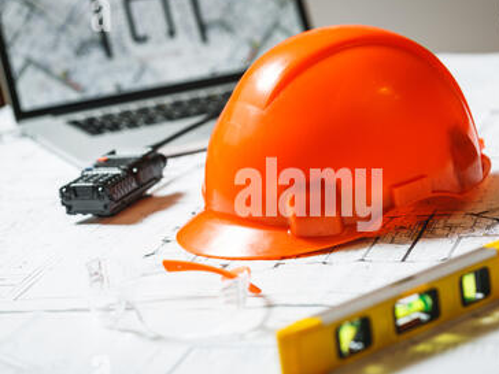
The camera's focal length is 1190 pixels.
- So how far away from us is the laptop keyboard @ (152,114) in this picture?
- ~157.5 cm.
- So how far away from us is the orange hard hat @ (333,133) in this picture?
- ~102.6 cm.
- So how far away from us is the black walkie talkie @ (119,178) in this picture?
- ~120.7 cm.
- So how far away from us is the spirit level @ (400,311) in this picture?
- ~87.3 cm.
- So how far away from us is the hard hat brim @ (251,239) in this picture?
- ~105.5 cm.
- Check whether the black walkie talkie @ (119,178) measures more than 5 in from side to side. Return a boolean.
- False
